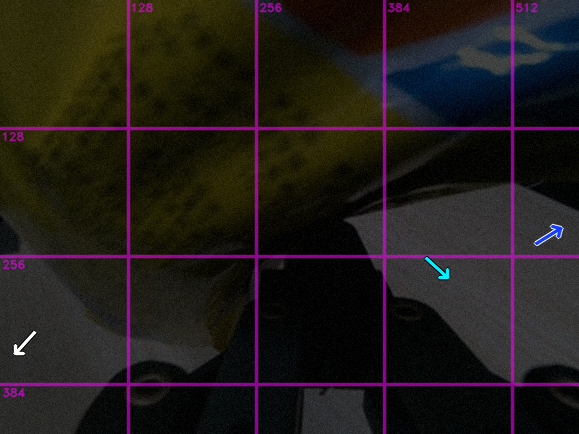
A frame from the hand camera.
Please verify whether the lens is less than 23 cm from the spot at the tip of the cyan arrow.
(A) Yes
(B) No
B
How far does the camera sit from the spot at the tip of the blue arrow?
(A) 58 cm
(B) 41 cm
B
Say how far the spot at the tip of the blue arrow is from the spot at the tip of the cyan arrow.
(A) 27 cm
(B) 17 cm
B
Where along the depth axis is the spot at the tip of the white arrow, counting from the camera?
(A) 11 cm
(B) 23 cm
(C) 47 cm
B
